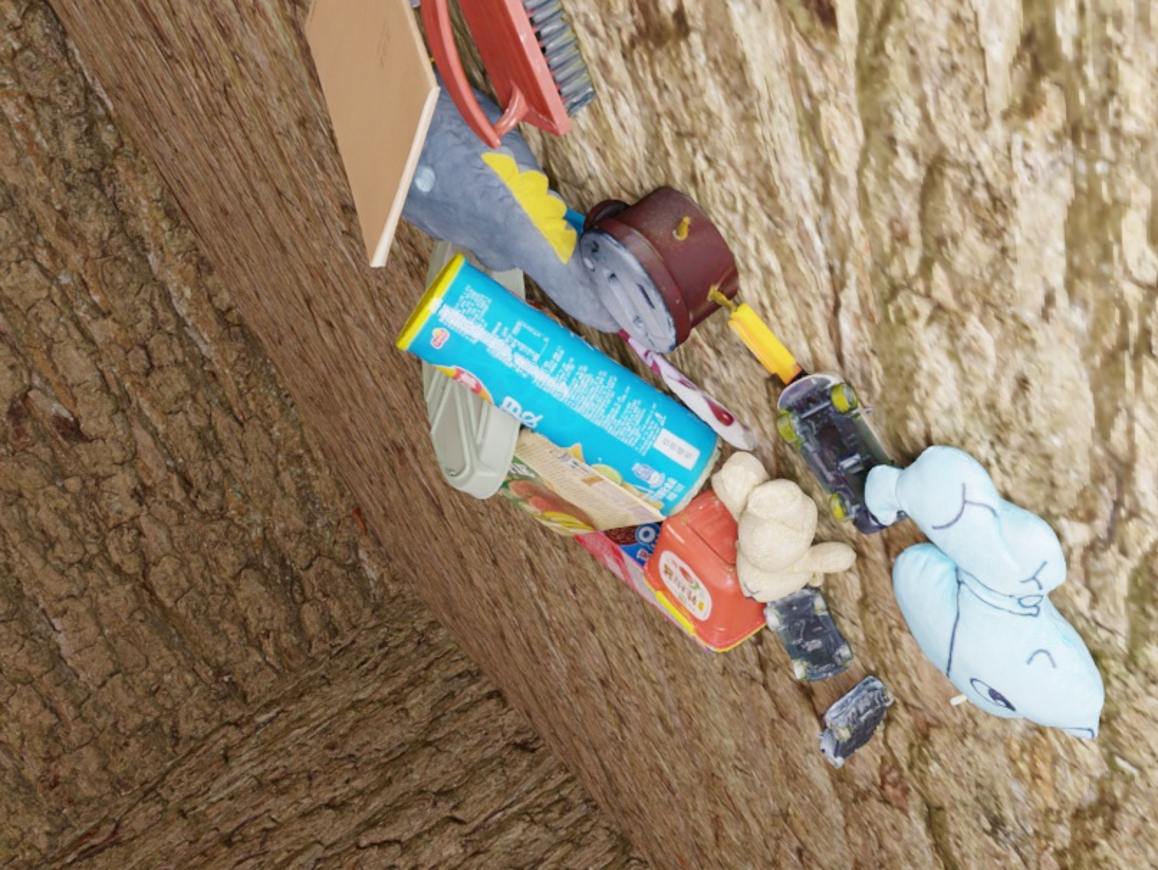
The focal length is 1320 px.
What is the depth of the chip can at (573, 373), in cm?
85.1
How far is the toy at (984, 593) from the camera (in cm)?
64.8
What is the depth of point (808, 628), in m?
0.90
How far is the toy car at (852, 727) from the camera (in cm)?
94.0
